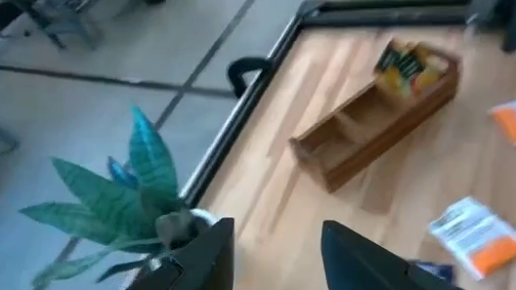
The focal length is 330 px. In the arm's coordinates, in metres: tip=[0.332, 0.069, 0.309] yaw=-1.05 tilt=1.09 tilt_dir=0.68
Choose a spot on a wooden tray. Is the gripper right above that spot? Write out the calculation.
Wooden tray: at (369, 111)
Spot straight below the gripper: below the image
Offset right in the image ≈ 0.092 m
Offset up in the image ≈ 0.350 m
Image right, in the arm's axes = (cos(yaw), sin(yaw)) = (cos(-1.05), sin(-1.05)) = (0.498, -0.867)
Image up, in the arm's axes = (-sin(yaw), cos(yaw)) = (0.867, 0.498)
Move = offset right × image right + offset up × image up = 0.092 × (0.498, -0.867) + 0.350 × (0.867, 0.498) = (0.349, 0.095) m
Goal = tip + move = (0.332, 0.069) + (0.349, 0.095) = (0.681, 0.164) m
Length of the move = √(0.349² + 0.095²) = 0.362 m
Lined up (within 0.02 m)? 0.362 ≥ 0.02, so no
